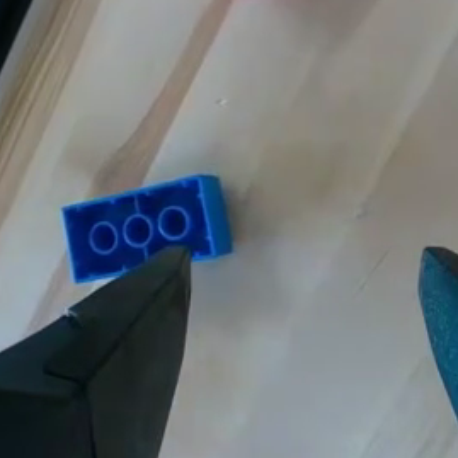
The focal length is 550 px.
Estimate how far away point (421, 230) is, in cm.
20.2
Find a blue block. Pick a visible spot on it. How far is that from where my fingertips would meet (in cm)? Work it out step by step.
Where the fingertips would meet: at (315, 275), depth ~ 11.0 cm
Blue block: at (147, 229), depth ~ 22.1 cm
Ahead = object depth - fingertip depth = 22.1 - 11.0 = 11.1 cm
Right of the fingertips ~ -5.7 cm
Down from the fingertips ~ 0.1 cm
Distance = sqrt(ahead**2 + right**2 + down**2) = sqrt(11.1**2 + (-5.7)**2 + 0.1**2) = 12.5 cm
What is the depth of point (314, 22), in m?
0.217
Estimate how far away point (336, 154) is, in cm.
21.2
